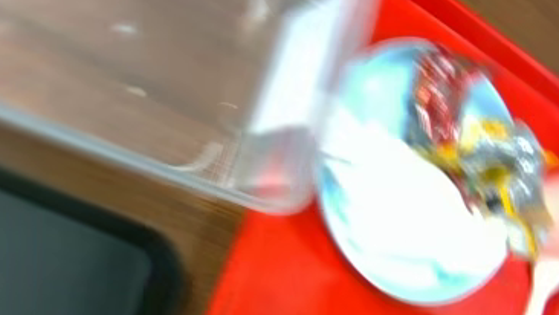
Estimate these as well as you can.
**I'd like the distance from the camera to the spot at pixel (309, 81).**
25.3 cm

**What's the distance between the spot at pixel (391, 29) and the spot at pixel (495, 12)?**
11.9 cm

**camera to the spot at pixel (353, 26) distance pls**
25.5 cm

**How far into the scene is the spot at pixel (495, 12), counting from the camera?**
44.6 cm

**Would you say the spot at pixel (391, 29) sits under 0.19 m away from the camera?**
no

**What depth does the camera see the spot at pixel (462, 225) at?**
34.0 cm

